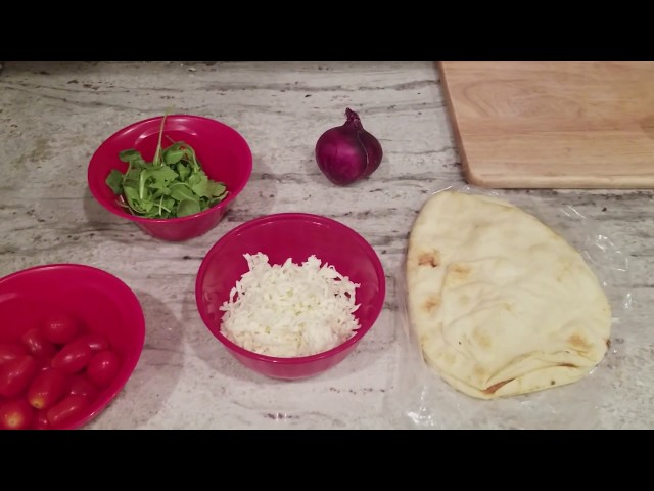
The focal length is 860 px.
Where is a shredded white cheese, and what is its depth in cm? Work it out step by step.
Position in the image: (290, 308)
Edges: (221, 309), (358, 305)
Size in pixels = sqrt((358 - 221)^2 + (309 - 305)^2) = 137 px
True size: about 11.1 cm
Distance = focal length * true size / size in pixels = 860 * 11.1 / 137 = 69.7 cm
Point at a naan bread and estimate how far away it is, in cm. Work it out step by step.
Position in the image: (501, 298)
Edges: (417, 218), (582, 375)
Size in pixels = sqrt((582 - 417)^2 + (375 - 218)^2) = 228 px
True size: about 19.1 cm
Distance = focal length * true size / size in pixels = 860 * 19.1 / 228 = 72.0 cm
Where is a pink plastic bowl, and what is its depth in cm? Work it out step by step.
Position in the image: (279, 250)
Edges: (195, 284), (383, 276)
Size in pixels = sqrt((383 - 195)^2 + (284 - 276)^2) = 188 px
True size: about 15.9 cm
Distance = focal length * true size / size in pixels = 860 * 15.9 / 188 = 72.7 cm
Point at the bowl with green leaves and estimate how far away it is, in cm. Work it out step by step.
Position in the image: (172, 174)
Edges: (88, 182), (251, 166)
Size in pixels = sqrt((251 - 88)^2 + (182 - 166)^2) = 164 px
True size: about 14.7 cm
Distance = focal length * true size / size in pixels = 860 * 14.7 / 164 = 77.1 cm
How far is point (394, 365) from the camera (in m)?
0.710
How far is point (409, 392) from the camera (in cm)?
69.0
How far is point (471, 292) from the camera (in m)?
0.726
